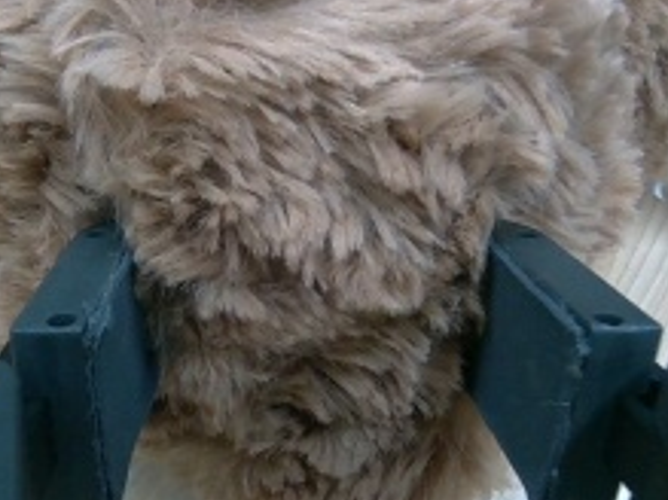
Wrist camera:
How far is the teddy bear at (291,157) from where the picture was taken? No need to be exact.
about 91 mm
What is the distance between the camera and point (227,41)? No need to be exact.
about 92 mm
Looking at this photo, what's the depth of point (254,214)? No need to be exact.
about 89 mm
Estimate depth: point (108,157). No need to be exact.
about 93 mm
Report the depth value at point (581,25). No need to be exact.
about 105 mm
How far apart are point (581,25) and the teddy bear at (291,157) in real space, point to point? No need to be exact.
about 49 mm
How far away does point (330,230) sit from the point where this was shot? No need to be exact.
about 91 mm
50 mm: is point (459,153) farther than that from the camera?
yes
